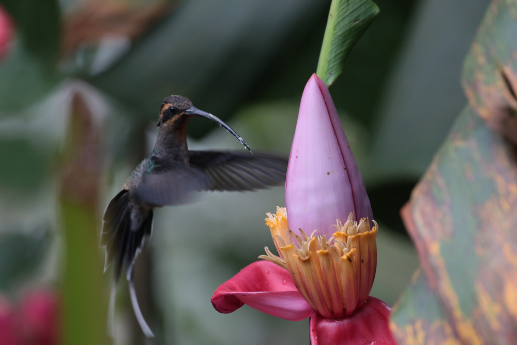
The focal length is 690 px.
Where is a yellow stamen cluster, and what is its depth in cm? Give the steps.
Location: (327, 263)
Edges: (266, 224), (370, 287)
Size in the image = √((370 - 266)² + (287 - 224)²) = 122 px
Physical size ≈ 6.6 cm
Depth = focal length · physical size / size in the image = 690 · 6.6 / 122 = 37.3 cm
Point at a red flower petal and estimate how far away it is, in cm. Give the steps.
Location: (262, 292)
Edges: (217, 288), (312, 309)
Size in the image = √((312 - 217)² + (309 - 288)²) = 97 px
Physical size ≈ 5.5 cm
Depth = focal length · physical size / size in the image = 690 · 5.5 / 97 = 39.1 cm
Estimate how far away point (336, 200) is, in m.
0.362
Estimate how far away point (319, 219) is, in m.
0.365
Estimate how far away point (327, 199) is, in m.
0.361
